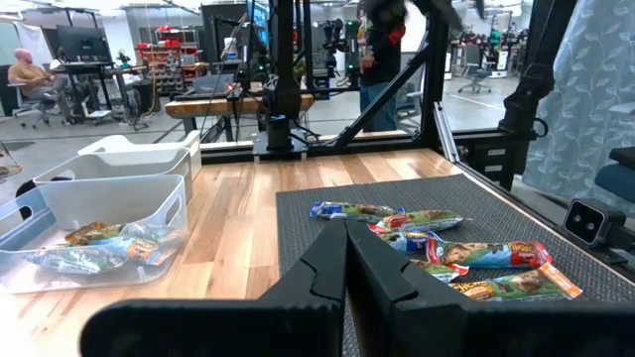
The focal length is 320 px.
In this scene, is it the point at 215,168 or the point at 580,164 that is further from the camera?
the point at 580,164

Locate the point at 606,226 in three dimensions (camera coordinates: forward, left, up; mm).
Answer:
(356, -321, -50)

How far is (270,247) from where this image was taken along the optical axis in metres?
0.426

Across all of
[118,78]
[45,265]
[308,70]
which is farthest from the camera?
[118,78]

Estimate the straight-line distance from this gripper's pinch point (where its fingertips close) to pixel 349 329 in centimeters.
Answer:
20.4

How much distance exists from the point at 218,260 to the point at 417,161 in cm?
48.1

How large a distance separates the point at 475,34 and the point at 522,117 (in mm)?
4469

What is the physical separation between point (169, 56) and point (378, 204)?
4159 mm

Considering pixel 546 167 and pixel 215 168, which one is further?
pixel 546 167

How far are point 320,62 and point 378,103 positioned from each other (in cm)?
163.8

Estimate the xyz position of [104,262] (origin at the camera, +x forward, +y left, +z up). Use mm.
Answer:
(353, 239, -89)

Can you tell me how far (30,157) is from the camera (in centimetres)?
336.7

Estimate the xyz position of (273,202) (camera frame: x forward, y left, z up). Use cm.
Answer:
(55.0, 8.0, -3.6)

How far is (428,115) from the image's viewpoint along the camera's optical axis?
0.758 meters

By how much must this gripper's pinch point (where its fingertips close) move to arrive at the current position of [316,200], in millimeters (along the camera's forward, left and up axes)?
(440, 17, -13)

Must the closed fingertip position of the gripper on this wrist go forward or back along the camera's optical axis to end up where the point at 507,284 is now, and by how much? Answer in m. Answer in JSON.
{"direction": "forward", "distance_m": 0.196}

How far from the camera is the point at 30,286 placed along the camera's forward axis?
0.363 metres

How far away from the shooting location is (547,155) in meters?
2.521

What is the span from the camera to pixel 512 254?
34.3 centimetres

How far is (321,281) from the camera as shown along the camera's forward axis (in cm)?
6.4

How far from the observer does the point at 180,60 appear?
386.1 centimetres

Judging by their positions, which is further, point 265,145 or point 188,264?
point 265,145

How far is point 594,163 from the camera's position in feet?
7.152

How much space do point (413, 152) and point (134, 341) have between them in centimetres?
78.2

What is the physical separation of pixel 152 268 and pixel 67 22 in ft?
17.001

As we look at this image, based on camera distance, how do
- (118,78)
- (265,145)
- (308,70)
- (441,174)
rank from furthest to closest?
(118,78) > (308,70) > (265,145) > (441,174)

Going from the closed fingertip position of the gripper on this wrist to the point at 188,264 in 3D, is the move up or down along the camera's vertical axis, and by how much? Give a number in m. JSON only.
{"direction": "down", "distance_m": 0.084}
